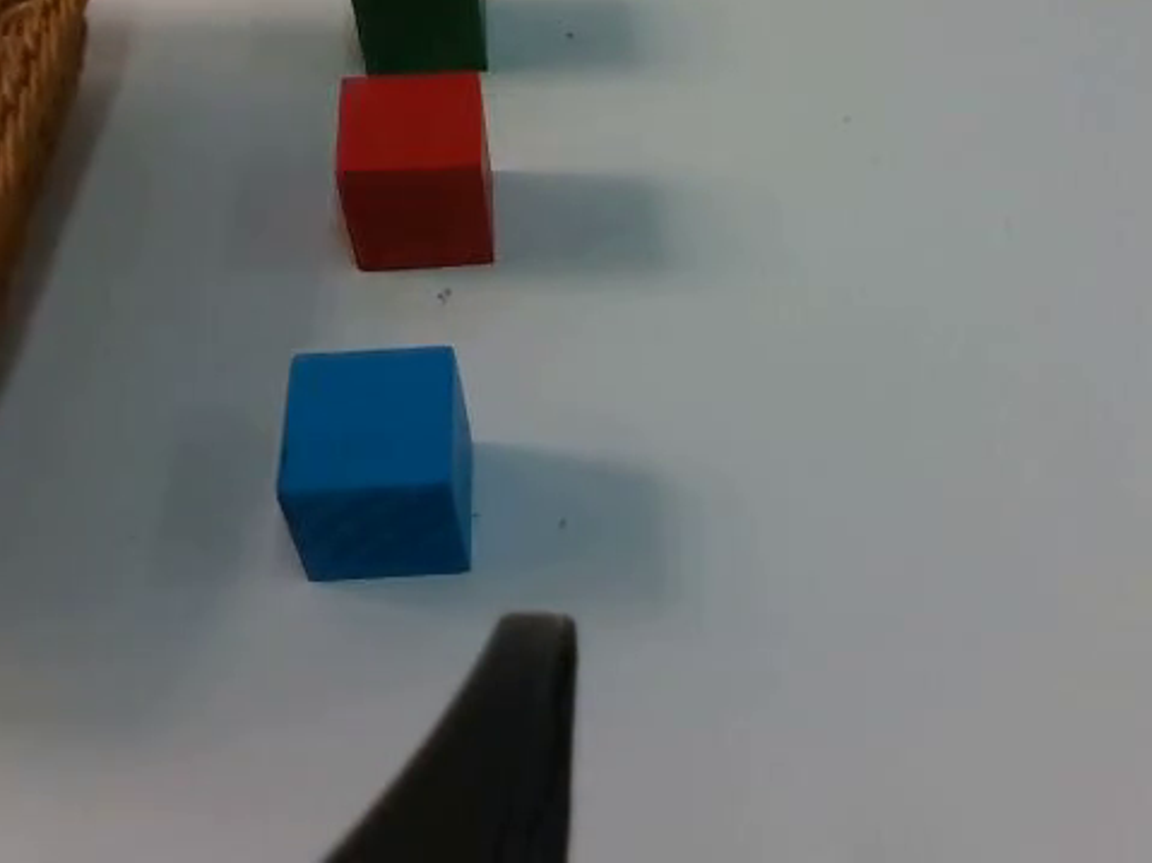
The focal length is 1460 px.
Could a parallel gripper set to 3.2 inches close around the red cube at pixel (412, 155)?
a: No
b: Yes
b
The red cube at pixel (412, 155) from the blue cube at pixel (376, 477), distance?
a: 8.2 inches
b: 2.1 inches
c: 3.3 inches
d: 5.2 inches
d
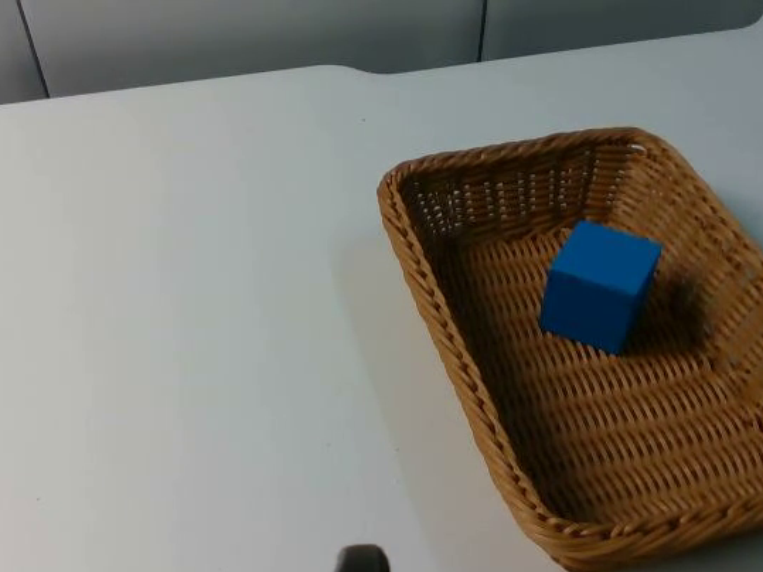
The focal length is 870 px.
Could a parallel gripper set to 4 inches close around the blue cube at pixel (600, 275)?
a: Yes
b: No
a
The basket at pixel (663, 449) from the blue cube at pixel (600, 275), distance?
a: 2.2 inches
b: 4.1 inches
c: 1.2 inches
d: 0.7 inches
b
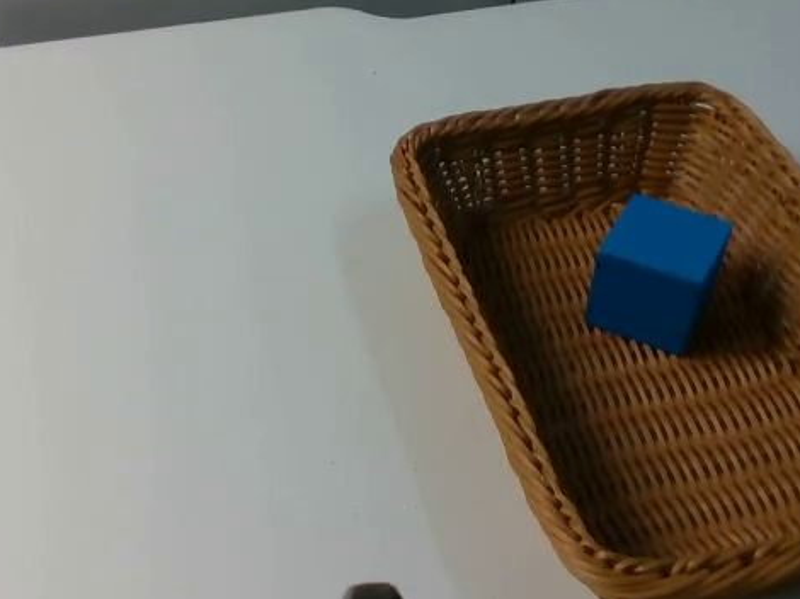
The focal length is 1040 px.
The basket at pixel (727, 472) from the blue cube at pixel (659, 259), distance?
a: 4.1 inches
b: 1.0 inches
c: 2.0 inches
a
